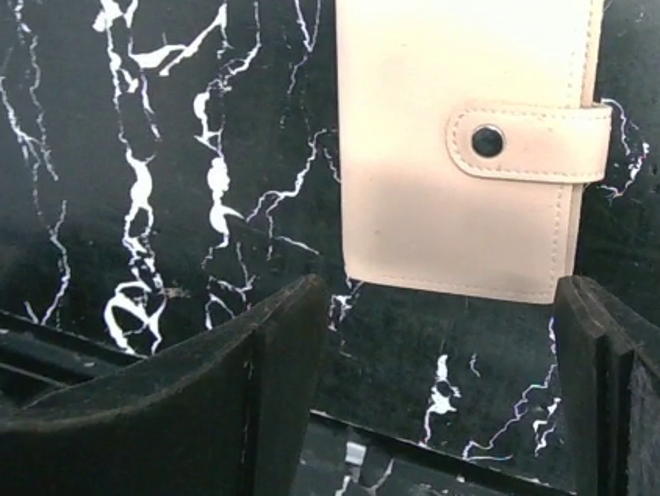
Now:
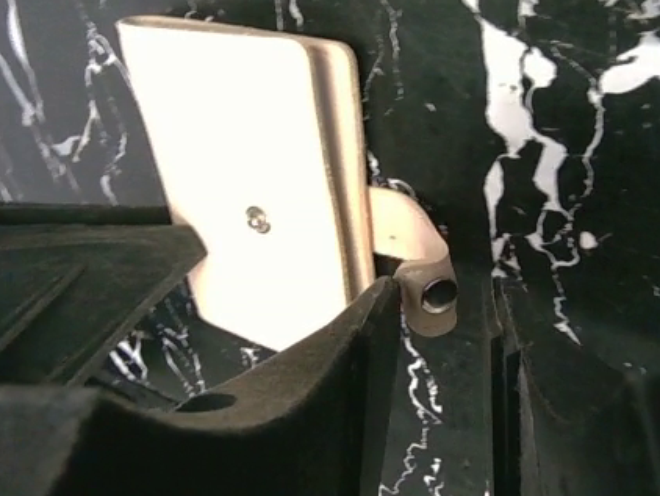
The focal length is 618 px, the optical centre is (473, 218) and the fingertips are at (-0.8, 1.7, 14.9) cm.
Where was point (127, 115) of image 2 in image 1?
[270, 23]
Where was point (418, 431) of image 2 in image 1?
[545, 368]
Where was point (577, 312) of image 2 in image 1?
out of view
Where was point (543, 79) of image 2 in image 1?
out of view
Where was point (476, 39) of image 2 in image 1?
out of view
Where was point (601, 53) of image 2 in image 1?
out of view
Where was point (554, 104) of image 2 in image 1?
out of view
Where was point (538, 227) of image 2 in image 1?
out of view
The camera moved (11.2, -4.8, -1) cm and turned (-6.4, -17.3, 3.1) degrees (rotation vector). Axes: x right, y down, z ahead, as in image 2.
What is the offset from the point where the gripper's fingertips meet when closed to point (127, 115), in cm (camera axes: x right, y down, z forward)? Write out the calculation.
In image 1: (270, 23)
Lens distortion: small
Corrected for the turn = (270, 23) rotated by (6.4, 17.3, -3.1) degrees = (448, -37)
Shift in x = 448 - 127 = 321 px
Pixels from centre = 448 - 473 = -25 px
Depth = (focal length * move right - pixels from centre * move ahead) / shift = (618 * 11.2 - (-25) * (-1)) / 321 = (6921.6 - 25) / 321 = 6896.6 / 321 = 21.5 cm
Right of the camera: about -12.2 cm
Down from the camera: about -3.6 cm
From the fingertips = (right, down, depth) - fingertips = (-12.2, -3.6, 21.5) - (-0.8, 1.7, 14.9) = (-11.4, -5.3, 6.6) cm
Between the fingers? no
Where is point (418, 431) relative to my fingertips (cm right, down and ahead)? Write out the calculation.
In image 1: (545, 368)
Lens distortion: small
Corrected for the turn = (545, 368) rotated by (6.4, 17.3, -3.1) degrees = (751, 296)
Shift in x = 751 - 418 = 333 px
Pixels from centre = 751 - 473 = 278 px
Depth = (focal length * move right - pixels from centre * move ahead) / shift = (618 * 11.2 - 278 * (-1)) / 333 = (6921.6 - (-278)) / 333 = 7199.6 / 333 = 21.6 cm
Right of the camera = (x - centre x) * depth / focal length = (418 - 473) * 21.6 / 618 = -1.9 cm
Down from the camera = (y - centre y) * depth / focal length = (431 - 218) * 21.6 / 618 = 7.4 cm
From the fingertips = (right, down, depth) - fingertips = (-1.9, 7.4, 21.6) - (-0.8, 1.7, 14.9) = (-1.1, 5.7, 6.7) cm
Between the fingers? no
